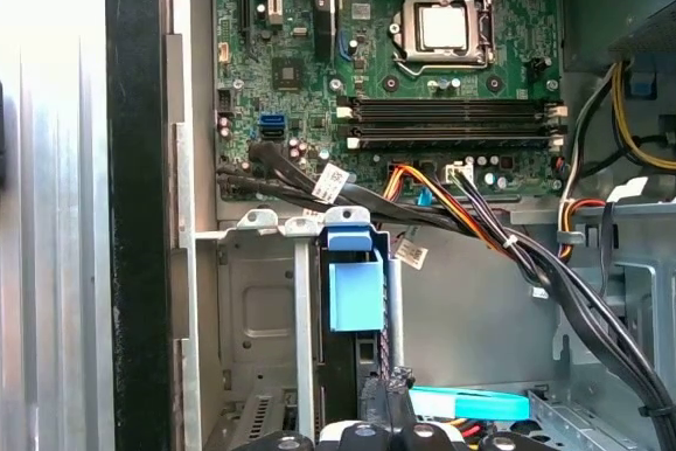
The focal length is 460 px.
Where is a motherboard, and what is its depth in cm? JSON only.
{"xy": [376, 51], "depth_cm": 32.0}
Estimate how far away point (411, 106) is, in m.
0.315
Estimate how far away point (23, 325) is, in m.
0.312
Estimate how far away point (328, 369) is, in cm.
17.9
